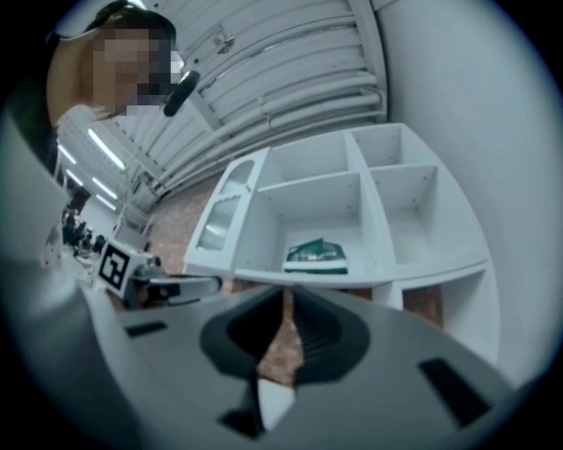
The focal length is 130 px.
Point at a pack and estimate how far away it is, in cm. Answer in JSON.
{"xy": [316, 256], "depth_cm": 31.9}
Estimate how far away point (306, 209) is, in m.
0.576
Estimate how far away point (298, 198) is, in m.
0.519
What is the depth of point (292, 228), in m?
0.650
